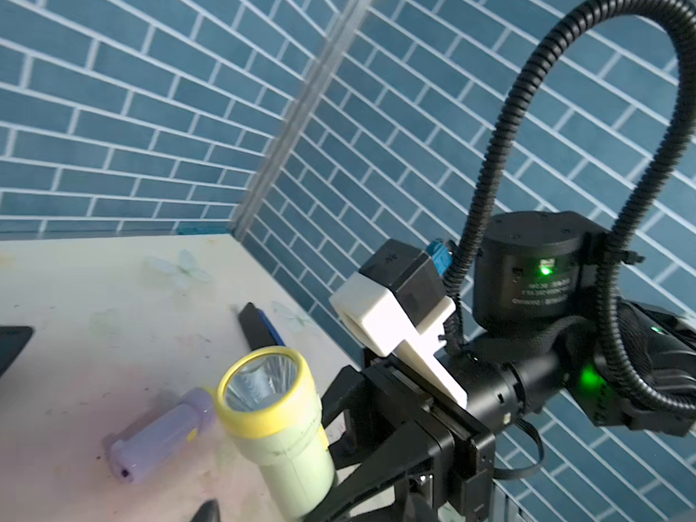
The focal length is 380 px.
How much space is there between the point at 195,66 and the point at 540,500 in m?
0.892

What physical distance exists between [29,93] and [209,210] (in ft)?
1.303

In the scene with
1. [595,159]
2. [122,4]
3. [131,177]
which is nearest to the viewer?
[122,4]

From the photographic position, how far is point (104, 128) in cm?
49.9

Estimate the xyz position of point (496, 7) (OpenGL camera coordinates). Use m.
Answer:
(0.229, 0.372, -0.652)

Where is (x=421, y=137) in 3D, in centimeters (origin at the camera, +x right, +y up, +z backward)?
(12.9, 20.7, -72.2)

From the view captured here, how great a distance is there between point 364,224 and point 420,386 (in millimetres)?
579

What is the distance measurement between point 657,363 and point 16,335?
0.498 meters

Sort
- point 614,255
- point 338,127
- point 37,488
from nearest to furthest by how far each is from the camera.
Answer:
point 614,255 → point 37,488 → point 338,127

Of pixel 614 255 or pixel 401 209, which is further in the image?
pixel 401 209

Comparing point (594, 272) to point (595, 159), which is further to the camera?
point (595, 159)

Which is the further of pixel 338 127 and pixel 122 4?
pixel 338 127

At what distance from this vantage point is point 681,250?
1.953 ft

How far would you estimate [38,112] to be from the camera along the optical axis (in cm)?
42.3

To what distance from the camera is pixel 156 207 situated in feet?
2.188

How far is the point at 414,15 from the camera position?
2.301ft

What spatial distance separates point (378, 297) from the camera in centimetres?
17.1

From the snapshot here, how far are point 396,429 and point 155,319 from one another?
40.9cm

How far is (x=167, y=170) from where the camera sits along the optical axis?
63.3 cm

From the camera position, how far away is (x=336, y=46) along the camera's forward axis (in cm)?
74.7

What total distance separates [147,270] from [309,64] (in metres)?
0.481

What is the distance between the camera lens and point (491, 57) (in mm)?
663

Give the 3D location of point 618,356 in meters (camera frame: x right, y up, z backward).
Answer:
(0.149, -0.051, -0.224)
